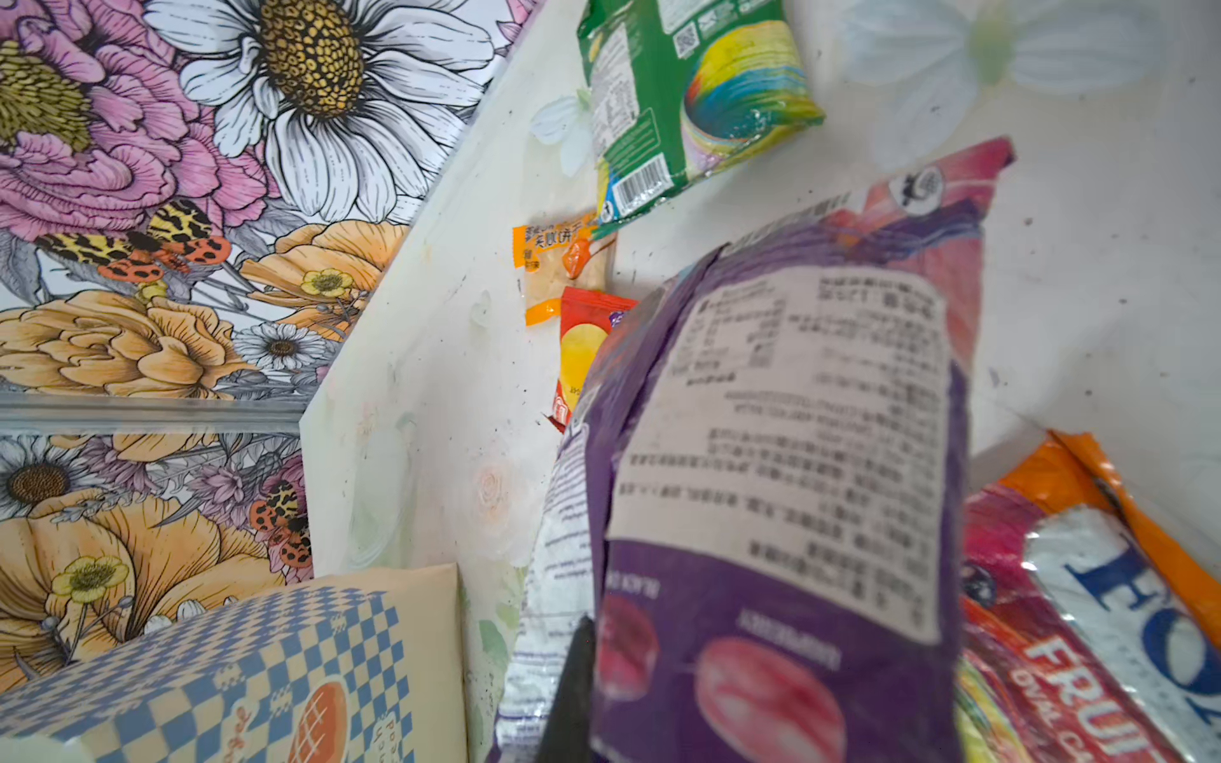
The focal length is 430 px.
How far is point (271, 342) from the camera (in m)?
0.664
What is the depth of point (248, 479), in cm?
75.6
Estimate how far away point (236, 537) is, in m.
0.710
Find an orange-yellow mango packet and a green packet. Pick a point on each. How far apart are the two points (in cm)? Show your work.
Orange-yellow mango packet: at (561, 258), depth ≈ 31.3 cm
Green packet: at (693, 67), depth ≈ 22.5 cm
Gap in the image plane ≈ 10.1 cm
Depth gap = 31.3 - 22.5 = 8.8 cm
Straight-line distance = √(gap in the image plane² + depth gap²) = √(10.1² + 8.8²) = 13.4 cm
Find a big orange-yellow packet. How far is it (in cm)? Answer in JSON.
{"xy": [1070, 475], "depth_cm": 13.8}
